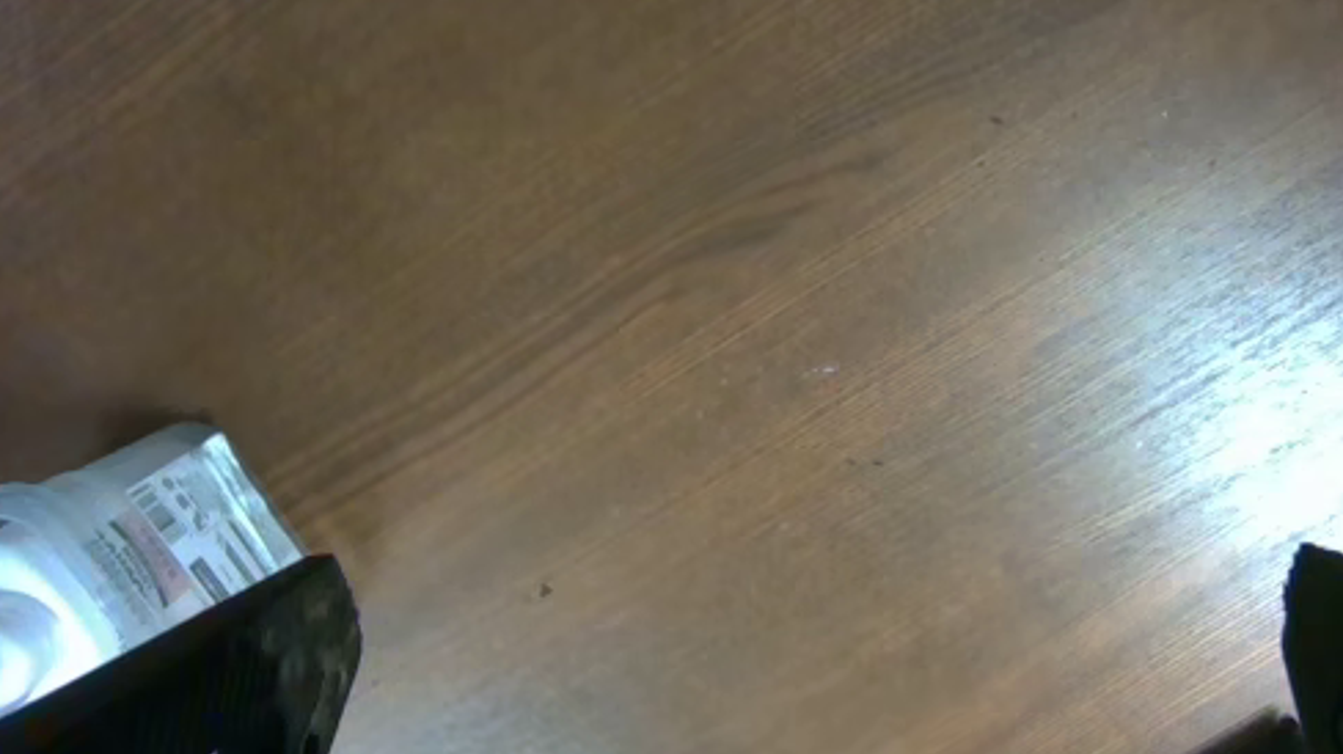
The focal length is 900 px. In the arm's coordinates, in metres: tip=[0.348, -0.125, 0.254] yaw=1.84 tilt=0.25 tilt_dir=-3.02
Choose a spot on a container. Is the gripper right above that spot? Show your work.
Container: pixel (83, 559)
Going straight down, the gripper lands at: (766, 250)
Gap right in the image ≈ -0.211 m
Gap up in the image ≈ -0.083 m
Image right, in the arm's axes = (cos(yaw), sin(yaw)) = (cos(1.84), sin(1.84)) = (-0.266, 0.964)
Image up, in the arm's axes = (-sin(yaw), cos(yaw)) = (-0.964, -0.266)
Move = gap right × image right + gap up × image up = -0.211 × (-0.266, 0.964) + (-0.083) × (-0.964, -0.266) = (0.136, -0.181) m
Goal = tip + move = (0.348, -0.125) + (0.136, -0.181) = (0.484, -0.306) m
Length of the move = √(0.136² + (-0.181)²) = 0.226 m
Lined up (within 0.02 m)? 0.226 ≥ 0.02, so no
